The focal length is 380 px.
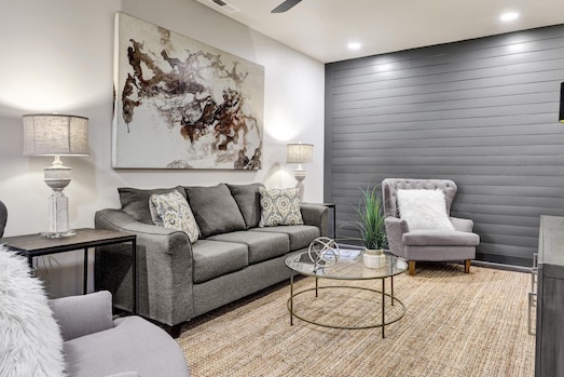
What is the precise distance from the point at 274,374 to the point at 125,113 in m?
2.31

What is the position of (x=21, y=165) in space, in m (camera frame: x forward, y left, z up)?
(2.65, 1.73, 0.15)

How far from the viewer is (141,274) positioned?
270 cm

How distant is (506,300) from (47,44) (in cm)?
414

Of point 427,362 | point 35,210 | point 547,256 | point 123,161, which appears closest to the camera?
point 547,256

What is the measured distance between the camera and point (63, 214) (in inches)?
101

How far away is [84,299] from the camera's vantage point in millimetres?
1679

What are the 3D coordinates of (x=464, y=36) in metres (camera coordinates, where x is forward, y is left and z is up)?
(4.43, -2.19, 1.82)

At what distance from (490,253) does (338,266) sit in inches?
104

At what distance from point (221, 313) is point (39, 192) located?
1558 mm

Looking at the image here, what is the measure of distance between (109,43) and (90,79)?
1.14 ft

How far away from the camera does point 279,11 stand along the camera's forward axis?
118 inches

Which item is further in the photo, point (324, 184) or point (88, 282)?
point (324, 184)

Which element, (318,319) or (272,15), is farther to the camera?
(272,15)

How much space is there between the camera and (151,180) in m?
3.51

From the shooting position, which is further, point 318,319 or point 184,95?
point 184,95

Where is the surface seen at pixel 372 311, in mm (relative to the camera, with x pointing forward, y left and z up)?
(3028, -718, -967)

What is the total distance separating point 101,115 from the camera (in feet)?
10.2

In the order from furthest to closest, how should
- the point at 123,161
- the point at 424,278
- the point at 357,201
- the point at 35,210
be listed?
the point at 357,201
the point at 424,278
the point at 123,161
the point at 35,210

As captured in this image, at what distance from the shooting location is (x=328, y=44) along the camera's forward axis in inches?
193

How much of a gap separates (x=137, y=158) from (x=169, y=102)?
602 mm

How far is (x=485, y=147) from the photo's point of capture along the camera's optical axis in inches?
175

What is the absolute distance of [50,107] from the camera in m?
2.78
